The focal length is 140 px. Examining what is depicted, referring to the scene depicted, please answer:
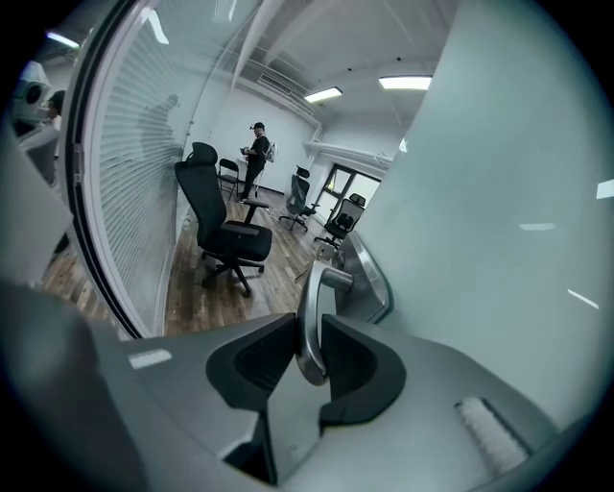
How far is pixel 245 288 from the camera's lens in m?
1.21

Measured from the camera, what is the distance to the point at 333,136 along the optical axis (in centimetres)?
350.4

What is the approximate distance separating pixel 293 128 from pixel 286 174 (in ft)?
4.41

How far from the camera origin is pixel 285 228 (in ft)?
8.63

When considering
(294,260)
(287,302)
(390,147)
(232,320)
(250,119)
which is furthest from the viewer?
(250,119)

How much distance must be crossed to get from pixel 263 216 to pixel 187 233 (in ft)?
4.67

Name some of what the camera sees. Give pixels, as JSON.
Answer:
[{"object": "metal bar", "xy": [312, 316]}]

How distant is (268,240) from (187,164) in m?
0.82

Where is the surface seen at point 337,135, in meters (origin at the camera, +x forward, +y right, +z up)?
(3.417, 0.784, 2.917)

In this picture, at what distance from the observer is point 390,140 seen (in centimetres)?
235.5

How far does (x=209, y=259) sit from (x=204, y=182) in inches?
29.91

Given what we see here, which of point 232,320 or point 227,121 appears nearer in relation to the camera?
point 232,320

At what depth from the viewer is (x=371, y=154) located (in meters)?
2.32

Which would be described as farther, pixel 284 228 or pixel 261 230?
pixel 284 228

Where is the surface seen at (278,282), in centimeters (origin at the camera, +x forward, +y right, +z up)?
(147.4, -31.3, -41.3)

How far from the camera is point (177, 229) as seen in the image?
1.17m

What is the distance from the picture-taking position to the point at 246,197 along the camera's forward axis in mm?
2884

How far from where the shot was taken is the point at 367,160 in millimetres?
2734
